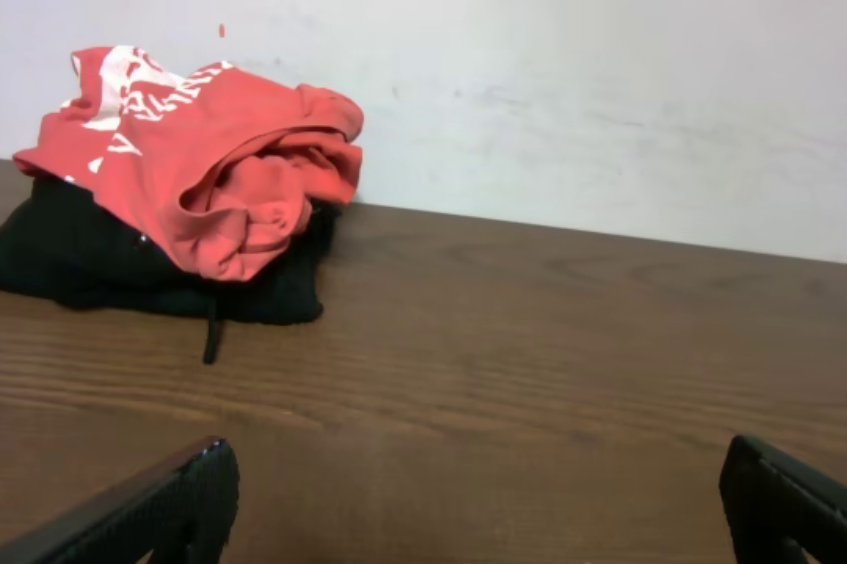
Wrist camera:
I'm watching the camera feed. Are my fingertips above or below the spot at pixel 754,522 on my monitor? above
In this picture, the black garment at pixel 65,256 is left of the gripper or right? left
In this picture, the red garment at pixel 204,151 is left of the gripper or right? left
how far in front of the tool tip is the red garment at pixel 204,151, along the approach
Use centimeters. 26.0
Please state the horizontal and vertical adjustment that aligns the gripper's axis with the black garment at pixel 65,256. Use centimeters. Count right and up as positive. (-26.8, -5.9)
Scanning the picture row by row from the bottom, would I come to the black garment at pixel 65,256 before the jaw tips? no
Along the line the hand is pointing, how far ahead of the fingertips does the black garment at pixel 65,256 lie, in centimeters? 23.5
